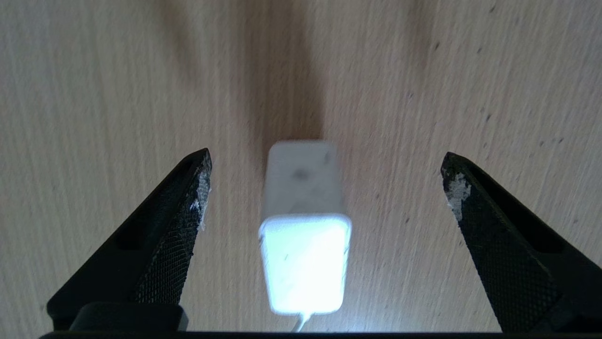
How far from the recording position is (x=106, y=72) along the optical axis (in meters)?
0.154

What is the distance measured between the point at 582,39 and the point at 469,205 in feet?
0.412

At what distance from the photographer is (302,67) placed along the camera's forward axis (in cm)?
15.4

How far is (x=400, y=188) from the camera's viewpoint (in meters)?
0.174

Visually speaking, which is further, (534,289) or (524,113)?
(524,113)

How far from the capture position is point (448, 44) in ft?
0.488

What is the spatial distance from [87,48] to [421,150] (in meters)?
0.181

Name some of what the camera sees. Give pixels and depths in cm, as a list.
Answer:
- adapter (305,235): 10.4 cm

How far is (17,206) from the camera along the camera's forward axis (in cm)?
17.7

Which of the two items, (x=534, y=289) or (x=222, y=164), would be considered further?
(x=222, y=164)

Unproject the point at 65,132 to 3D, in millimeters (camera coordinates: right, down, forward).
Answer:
(-130, -23, 164)

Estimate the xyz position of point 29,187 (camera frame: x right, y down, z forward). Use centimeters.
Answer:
(-15.8, 0.8, 17.3)

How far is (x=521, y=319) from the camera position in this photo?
7.2 cm

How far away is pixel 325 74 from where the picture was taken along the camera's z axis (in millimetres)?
154

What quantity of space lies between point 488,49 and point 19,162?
25.7 cm

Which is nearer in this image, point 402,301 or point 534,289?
point 534,289

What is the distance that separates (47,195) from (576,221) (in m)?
0.309

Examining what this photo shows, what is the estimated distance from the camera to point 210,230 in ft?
0.603
